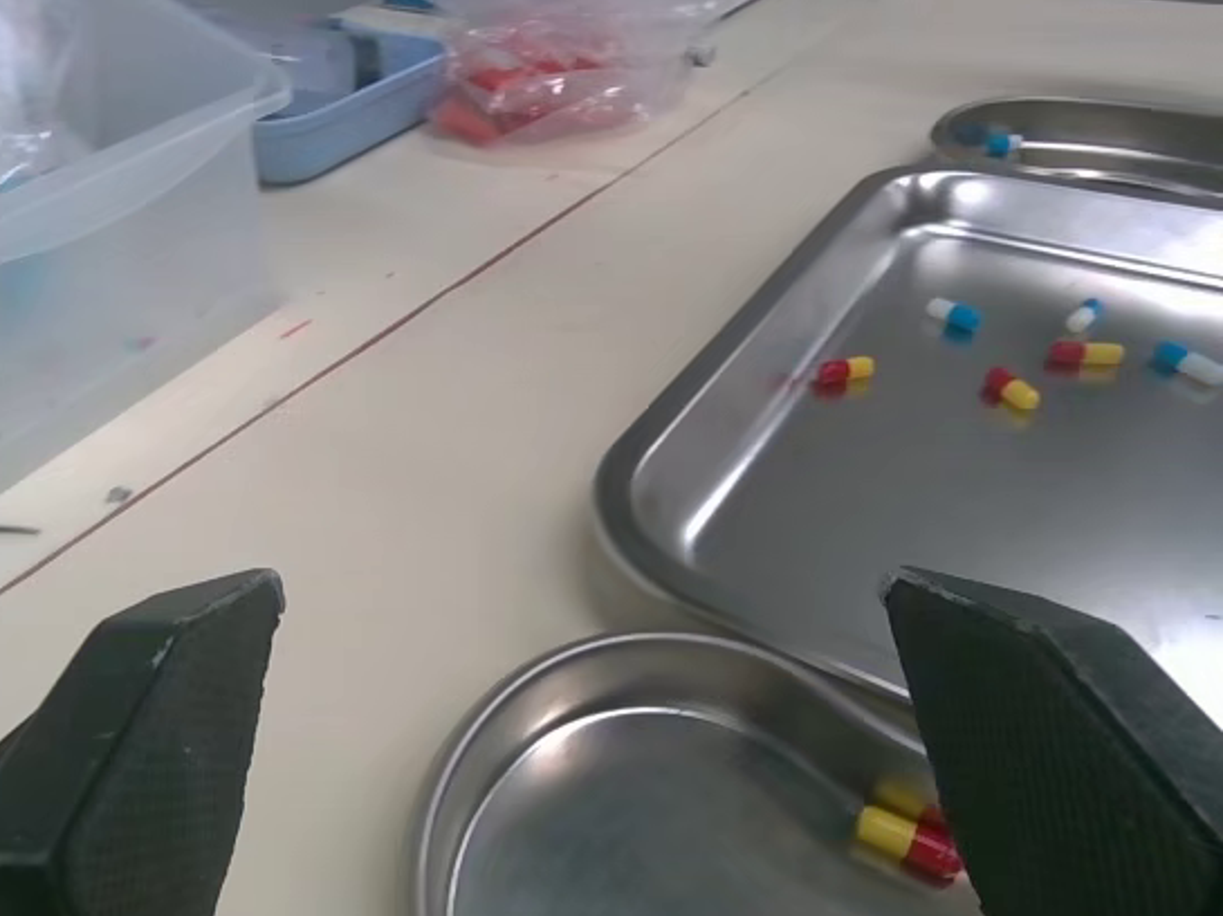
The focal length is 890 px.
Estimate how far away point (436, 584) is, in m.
0.24
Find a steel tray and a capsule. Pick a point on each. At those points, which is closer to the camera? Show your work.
Steel tray: pixel (761, 499), depth: about 26.5 cm
Capsule: pixel (1006, 387), depth: about 29.4 cm
Comparison: 26.5 < 29.4
Closer to the camera: steel tray
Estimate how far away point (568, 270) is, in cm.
37.6
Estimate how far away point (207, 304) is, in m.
0.33
